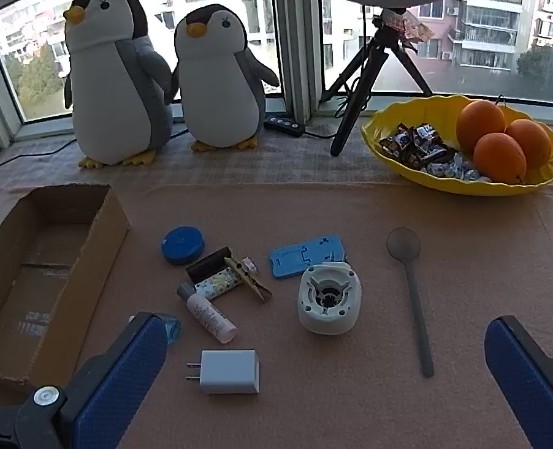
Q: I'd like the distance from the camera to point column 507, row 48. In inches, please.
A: 19.5 in.
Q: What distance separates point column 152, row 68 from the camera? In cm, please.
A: 51.2 cm.
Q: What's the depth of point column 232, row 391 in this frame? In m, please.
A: 0.293 m.
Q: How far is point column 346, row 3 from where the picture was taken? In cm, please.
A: 49.5 cm.
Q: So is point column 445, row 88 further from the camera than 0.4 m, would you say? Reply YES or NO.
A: YES.
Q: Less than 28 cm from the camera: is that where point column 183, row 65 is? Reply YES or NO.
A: NO.
